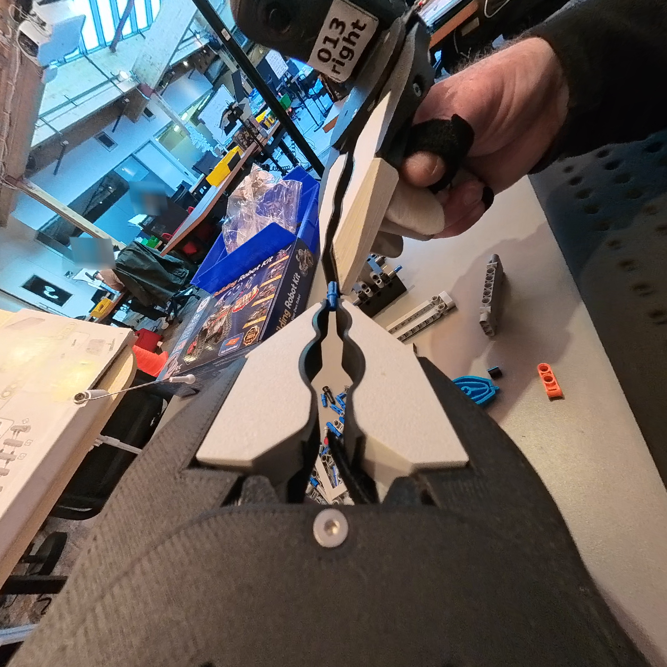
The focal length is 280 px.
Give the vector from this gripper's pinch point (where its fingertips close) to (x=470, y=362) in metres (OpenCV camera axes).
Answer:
(0.114, 0.040, 0.083)

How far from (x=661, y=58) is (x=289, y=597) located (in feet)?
0.927

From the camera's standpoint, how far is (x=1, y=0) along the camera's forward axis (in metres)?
3.044

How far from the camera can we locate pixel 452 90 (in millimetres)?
150

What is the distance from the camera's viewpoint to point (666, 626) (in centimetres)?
11.8

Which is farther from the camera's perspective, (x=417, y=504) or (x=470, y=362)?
(x=470, y=362)

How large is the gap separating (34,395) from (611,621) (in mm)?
382

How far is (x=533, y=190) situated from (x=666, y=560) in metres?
0.305

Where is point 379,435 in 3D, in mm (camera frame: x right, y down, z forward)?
(11, 25, 69)

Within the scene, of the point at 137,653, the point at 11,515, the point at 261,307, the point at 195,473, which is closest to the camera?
the point at 137,653

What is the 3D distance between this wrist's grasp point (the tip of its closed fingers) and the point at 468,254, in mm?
219

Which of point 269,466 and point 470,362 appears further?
point 470,362

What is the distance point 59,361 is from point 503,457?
1.240 feet

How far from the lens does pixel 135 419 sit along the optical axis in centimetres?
121.2

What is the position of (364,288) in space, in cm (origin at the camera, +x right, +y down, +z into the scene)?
(3.6, -5.2, 32.5)

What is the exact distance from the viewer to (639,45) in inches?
5.88

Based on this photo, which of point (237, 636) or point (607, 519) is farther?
point (607, 519)

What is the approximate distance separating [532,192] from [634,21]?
15.3cm

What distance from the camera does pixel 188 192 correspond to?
161.14 inches

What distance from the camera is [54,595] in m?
1.753

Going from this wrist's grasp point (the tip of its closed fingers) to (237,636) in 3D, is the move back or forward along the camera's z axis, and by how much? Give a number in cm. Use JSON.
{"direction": "back", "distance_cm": 11.3}

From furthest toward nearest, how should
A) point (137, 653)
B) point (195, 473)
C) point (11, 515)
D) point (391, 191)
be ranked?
point (11, 515) → point (391, 191) → point (195, 473) → point (137, 653)

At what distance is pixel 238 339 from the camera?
0.400 m

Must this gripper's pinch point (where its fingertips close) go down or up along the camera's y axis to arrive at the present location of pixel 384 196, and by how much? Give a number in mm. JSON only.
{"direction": "up", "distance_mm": 51}

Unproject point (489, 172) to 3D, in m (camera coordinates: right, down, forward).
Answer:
(0.105, -0.108, 0.188)

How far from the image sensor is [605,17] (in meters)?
0.149

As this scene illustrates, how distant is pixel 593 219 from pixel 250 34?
0.874 feet
